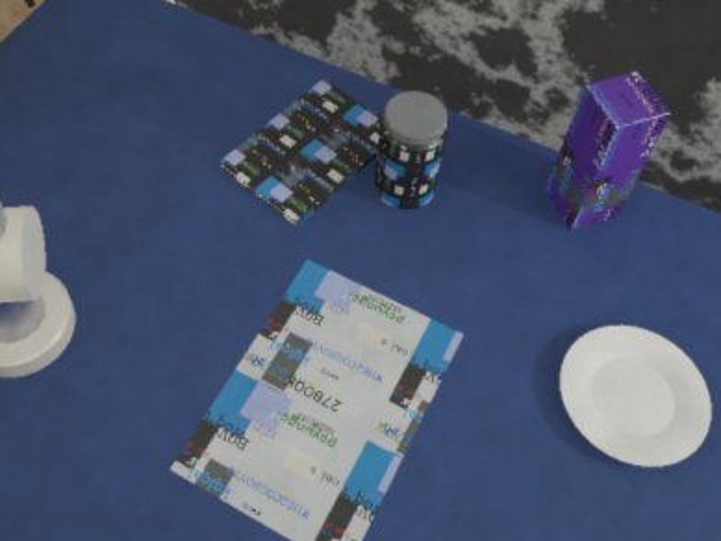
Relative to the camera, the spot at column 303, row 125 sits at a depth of 1.192 m.
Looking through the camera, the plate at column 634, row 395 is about 1.024 m away.
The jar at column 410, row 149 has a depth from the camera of 1.030 m.
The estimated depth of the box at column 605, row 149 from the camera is 0.998 m.
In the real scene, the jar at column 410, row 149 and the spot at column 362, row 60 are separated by 0.632 m, point to point.
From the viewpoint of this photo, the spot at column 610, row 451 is 0.979 m away.
